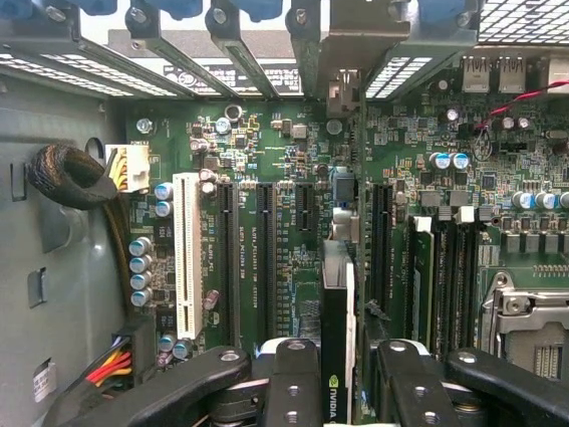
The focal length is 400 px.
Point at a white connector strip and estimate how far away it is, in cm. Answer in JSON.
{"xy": [186, 251], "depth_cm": 20.4}
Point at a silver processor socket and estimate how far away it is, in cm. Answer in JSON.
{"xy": [547, 331], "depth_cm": 21.6}
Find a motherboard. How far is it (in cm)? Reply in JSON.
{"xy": [302, 146], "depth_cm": 21.0}
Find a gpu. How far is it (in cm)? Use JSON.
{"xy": [338, 348], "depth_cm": 12.0}
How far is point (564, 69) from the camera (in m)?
0.180
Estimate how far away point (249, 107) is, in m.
0.208
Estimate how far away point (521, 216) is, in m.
0.212
